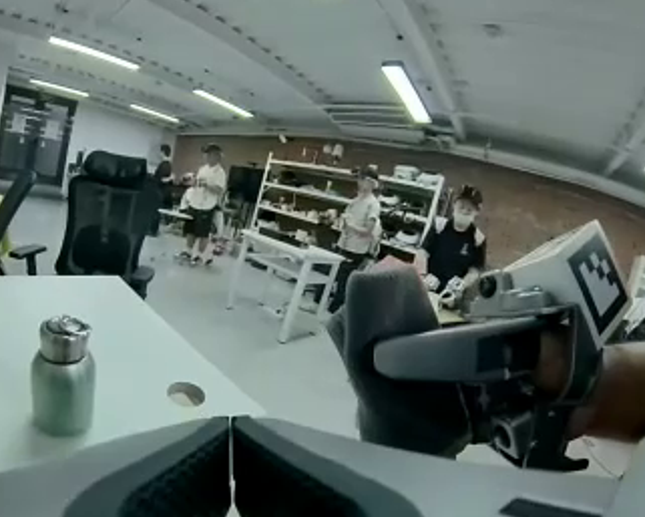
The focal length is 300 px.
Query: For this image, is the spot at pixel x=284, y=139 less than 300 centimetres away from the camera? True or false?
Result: false
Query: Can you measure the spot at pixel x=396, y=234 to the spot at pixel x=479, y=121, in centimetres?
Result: 188.0 centimetres
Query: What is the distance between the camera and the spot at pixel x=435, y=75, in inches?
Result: 111.4 inches
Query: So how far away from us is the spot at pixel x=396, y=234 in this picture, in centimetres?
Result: 430.7 centimetres
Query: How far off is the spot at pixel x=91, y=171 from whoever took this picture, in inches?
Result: 49.2 inches
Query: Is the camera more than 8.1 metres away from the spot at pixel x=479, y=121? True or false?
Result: false
